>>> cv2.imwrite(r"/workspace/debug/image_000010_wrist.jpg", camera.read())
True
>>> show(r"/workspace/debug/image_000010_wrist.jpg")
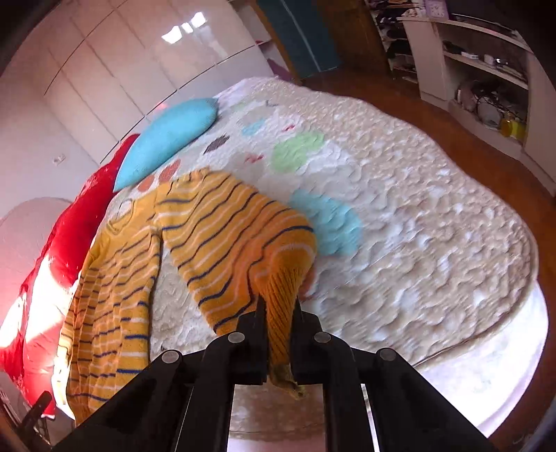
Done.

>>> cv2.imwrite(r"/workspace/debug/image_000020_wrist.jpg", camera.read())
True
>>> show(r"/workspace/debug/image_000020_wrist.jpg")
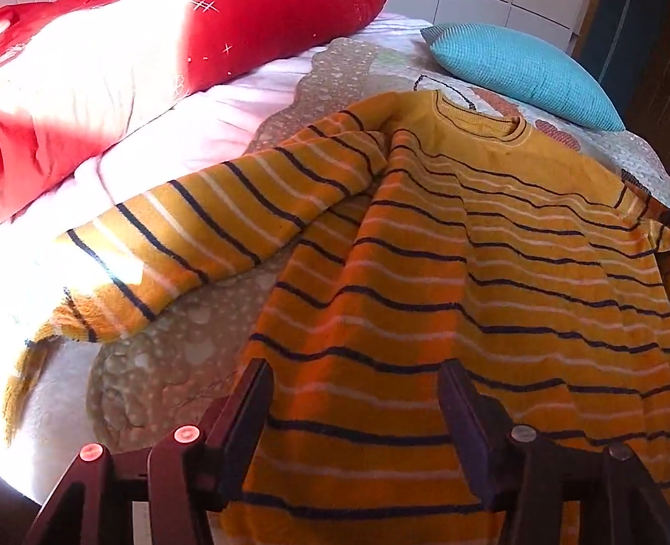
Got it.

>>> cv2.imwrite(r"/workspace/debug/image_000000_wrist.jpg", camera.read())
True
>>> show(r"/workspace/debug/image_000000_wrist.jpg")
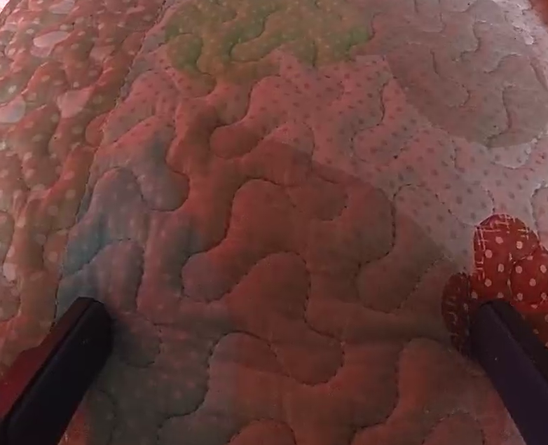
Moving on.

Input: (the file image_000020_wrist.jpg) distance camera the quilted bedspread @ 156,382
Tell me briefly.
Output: 165 millimetres.
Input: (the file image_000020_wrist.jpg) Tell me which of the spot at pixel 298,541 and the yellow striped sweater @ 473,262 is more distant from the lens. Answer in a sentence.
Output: That would be the yellow striped sweater @ 473,262.
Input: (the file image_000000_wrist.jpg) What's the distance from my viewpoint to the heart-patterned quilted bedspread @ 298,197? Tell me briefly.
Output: Around 121 millimetres.
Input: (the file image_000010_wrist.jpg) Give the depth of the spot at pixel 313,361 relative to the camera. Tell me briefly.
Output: Close to 66 millimetres.
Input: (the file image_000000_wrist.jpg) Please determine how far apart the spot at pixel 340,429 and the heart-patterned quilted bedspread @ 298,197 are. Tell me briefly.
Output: roughly 64 millimetres
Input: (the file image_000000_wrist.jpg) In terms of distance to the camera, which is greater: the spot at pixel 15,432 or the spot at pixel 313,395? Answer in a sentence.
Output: The spot at pixel 313,395 lies farther out.
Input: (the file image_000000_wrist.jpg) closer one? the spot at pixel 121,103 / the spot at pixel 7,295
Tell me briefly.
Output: Looks like the spot at pixel 7,295.
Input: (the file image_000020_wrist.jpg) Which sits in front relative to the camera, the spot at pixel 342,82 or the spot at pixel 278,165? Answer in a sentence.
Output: It looks like the spot at pixel 278,165 is nearer.
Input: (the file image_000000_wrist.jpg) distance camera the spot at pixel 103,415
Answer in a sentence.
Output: It's about 93 millimetres away.
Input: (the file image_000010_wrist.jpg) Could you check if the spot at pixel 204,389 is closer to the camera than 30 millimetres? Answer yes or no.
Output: no
